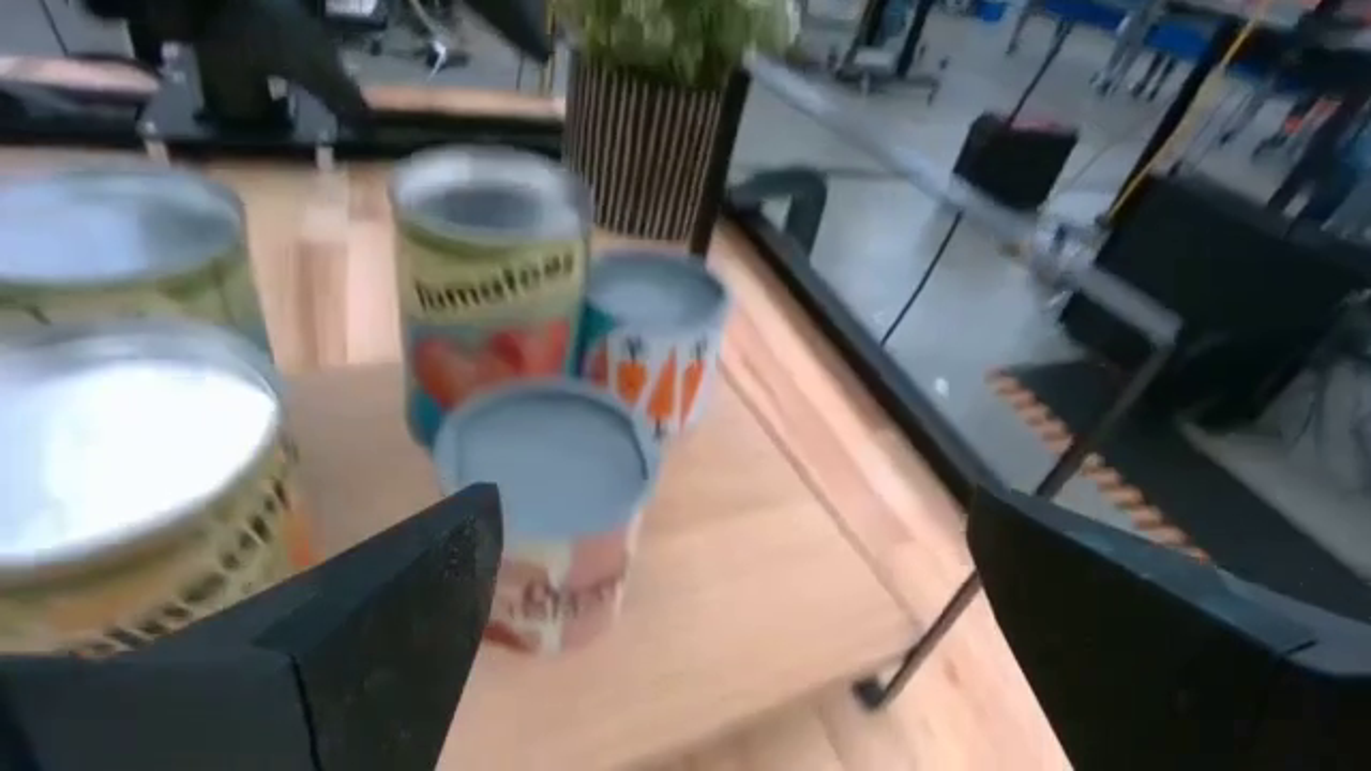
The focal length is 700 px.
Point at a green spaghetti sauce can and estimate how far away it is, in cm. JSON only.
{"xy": [493, 204], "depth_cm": 23.2}
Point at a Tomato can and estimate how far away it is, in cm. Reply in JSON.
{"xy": [151, 502], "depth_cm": 11.9}
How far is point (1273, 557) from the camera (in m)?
1.593
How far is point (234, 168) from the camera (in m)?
0.494
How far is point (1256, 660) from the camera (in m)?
0.062
